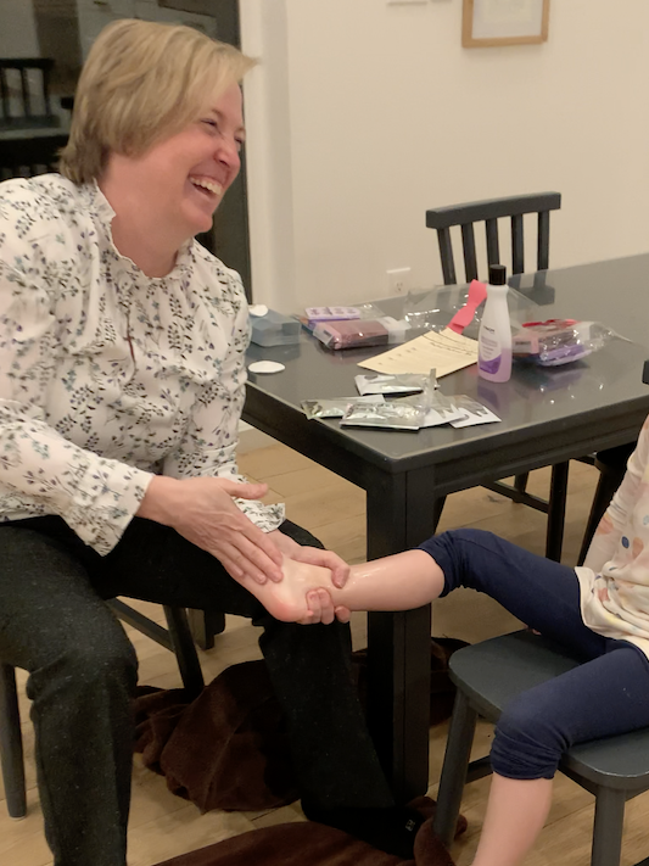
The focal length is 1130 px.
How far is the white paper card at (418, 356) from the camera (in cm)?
198.3
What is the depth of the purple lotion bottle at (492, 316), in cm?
187.8
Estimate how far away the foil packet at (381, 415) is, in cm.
170.3
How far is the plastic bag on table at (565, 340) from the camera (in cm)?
201.2
